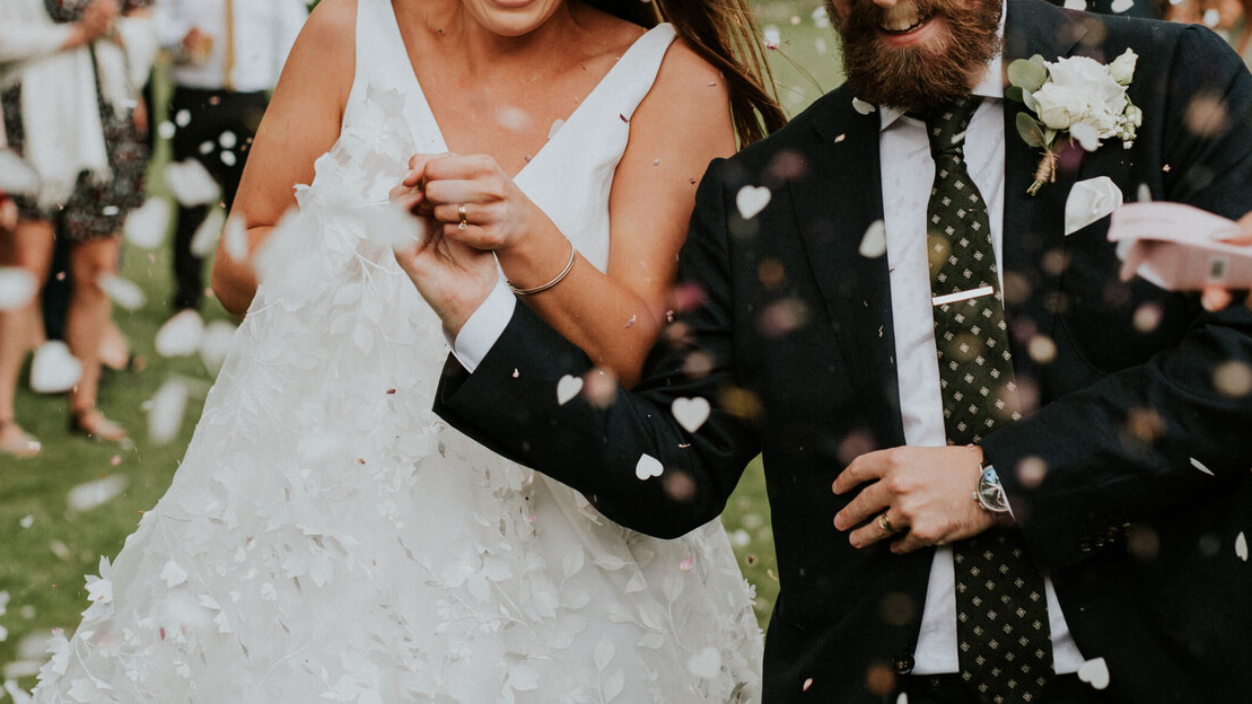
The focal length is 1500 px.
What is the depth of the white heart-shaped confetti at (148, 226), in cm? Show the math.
Edge pixels: (150, 196), (150, 250)
Actual size ≈ 26.4 cm
Size in pixels = 250 - 196 = 54 px
Distance from the camera = focal length × actual size / size in pixels = 1500 × 26.4 / 54 = 733.3 cm
